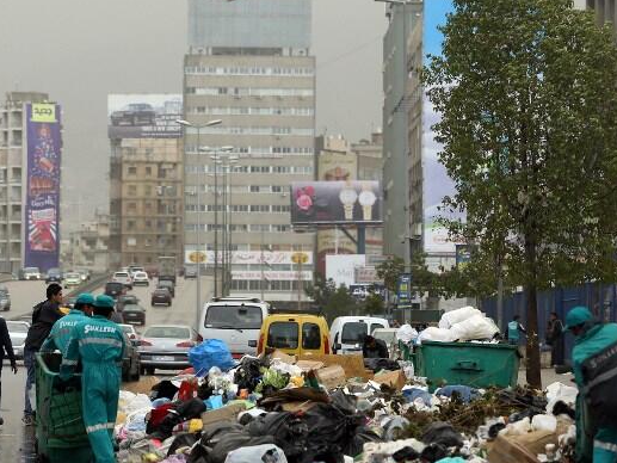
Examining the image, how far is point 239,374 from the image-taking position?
20.5m

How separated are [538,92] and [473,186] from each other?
71.5 inches

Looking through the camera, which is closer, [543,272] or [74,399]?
[74,399]

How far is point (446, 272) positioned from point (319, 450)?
24.0 meters

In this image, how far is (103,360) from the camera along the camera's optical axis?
13411mm

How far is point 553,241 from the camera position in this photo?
974 inches

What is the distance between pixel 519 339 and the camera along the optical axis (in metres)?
43.4

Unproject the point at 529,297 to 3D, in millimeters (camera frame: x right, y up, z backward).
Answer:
(3578, -1074, -25106)

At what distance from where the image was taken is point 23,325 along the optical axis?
2029 inches

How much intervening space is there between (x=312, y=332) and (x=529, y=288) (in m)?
7.05

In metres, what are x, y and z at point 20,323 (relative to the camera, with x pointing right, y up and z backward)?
(-9.54, -3.07, -51.70)

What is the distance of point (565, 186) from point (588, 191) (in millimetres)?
411

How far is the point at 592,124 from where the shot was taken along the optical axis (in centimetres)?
2443

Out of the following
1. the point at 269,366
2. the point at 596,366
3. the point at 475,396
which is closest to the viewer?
the point at 596,366

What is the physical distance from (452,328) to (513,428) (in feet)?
27.8

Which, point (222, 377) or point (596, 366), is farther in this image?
point (222, 377)

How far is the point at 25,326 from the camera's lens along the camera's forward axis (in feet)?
169

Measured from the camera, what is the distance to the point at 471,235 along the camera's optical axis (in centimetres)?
2513

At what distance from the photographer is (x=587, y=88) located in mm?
24749

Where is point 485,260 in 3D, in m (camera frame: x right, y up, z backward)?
(2.91, -0.48, -25.51)

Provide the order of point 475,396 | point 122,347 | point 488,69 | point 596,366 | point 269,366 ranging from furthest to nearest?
point 488,69, point 269,366, point 475,396, point 122,347, point 596,366

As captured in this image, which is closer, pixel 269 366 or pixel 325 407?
pixel 325 407

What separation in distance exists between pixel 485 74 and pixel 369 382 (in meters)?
6.83
